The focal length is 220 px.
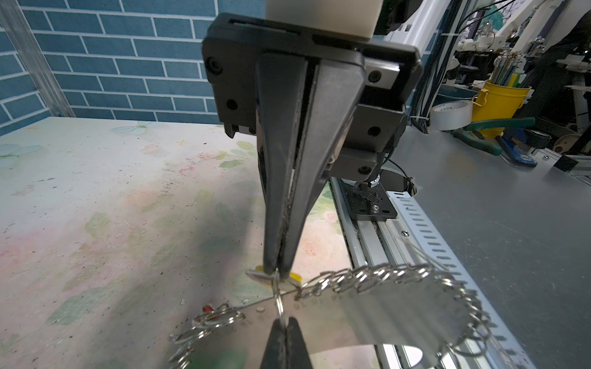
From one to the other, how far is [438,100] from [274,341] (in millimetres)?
776

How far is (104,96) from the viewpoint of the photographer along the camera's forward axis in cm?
59.2

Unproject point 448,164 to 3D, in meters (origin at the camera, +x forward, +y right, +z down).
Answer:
(0.491, 0.327, -0.037)

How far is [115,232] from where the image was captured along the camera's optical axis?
0.877 feet

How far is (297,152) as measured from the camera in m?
0.079

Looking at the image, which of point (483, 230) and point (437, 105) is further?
point (437, 105)

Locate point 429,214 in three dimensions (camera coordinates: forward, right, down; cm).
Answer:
(34.9, 20.9, 4.6)

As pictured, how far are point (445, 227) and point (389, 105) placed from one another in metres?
0.298

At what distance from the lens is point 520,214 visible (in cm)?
36.6

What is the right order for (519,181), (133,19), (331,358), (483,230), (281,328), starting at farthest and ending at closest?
(133,19), (519,181), (483,230), (331,358), (281,328)

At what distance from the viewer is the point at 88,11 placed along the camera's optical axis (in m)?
0.503

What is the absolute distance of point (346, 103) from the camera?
8.3 centimetres

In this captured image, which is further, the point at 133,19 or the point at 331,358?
the point at 133,19

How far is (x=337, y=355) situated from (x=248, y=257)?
0.437 feet

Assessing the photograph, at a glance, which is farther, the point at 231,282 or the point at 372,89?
the point at 231,282

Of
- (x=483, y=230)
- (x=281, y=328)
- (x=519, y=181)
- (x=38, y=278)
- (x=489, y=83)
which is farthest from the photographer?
(x=489, y=83)

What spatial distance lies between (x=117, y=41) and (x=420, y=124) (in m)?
0.822

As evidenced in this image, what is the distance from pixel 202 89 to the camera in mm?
597

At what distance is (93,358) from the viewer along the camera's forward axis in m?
0.159

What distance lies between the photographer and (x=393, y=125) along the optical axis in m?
0.107

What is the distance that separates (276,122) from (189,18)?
23.81 inches

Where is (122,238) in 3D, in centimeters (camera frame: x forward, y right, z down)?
(26.1, -22.3, 6.4)

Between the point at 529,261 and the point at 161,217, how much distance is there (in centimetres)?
49.1
